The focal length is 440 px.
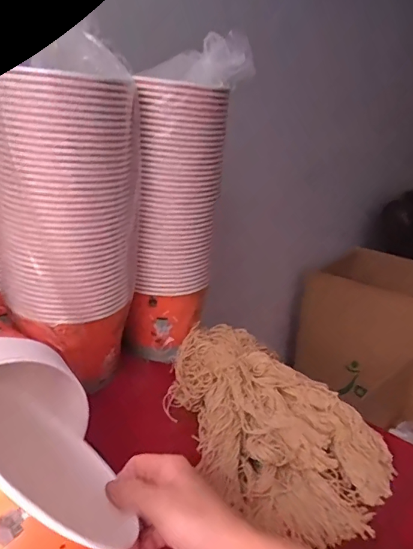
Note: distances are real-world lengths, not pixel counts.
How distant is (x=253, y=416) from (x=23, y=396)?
0.278 m

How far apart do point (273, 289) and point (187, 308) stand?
1053 millimetres

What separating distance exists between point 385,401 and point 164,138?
1385 mm

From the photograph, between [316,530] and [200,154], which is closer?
[316,530]

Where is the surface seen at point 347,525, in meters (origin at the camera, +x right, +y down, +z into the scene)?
(0.151, 0.269, 0.455)

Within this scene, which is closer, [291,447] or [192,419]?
[291,447]

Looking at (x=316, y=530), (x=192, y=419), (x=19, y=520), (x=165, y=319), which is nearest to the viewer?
(x=19, y=520)

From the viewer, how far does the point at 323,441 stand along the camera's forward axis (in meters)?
0.530

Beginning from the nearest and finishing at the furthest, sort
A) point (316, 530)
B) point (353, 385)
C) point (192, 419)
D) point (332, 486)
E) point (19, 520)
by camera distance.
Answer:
point (19, 520), point (316, 530), point (332, 486), point (192, 419), point (353, 385)

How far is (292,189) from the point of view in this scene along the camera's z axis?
147.5cm

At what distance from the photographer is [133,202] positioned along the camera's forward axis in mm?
607

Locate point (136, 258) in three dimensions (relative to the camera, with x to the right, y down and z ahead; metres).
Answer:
(-0.103, -0.023, 0.650)

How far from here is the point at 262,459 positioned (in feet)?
1.594

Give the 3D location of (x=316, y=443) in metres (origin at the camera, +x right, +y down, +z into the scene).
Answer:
(0.135, 0.208, 0.527)

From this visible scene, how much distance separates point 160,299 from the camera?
714 millimetres

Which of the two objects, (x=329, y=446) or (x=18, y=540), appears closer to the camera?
(x=18, y=540)

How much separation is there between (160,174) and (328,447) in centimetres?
42.6

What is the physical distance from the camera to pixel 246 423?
53.6cm

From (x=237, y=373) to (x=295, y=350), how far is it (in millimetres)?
1204

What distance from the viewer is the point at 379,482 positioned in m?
0.516

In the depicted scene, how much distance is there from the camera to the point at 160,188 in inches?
24.85

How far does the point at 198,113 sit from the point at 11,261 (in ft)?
1.054

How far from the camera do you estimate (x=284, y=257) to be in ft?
5.341
